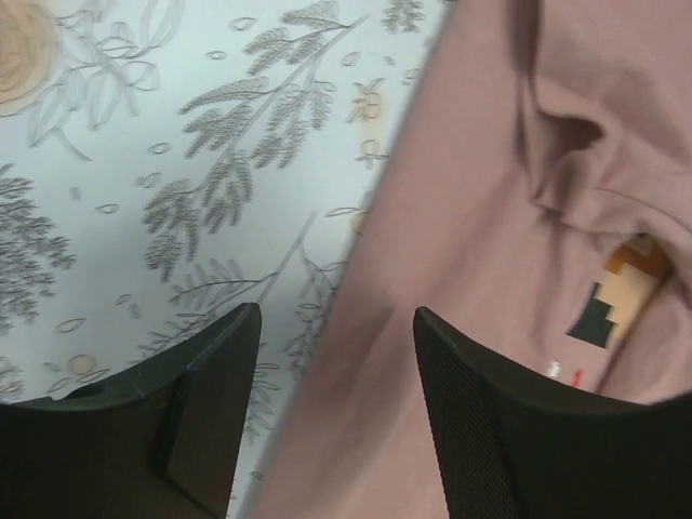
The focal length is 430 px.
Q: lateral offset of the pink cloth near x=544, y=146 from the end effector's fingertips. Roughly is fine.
Right: 0.09 meters
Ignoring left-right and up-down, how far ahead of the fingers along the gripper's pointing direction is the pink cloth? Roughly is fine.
0.07 meters
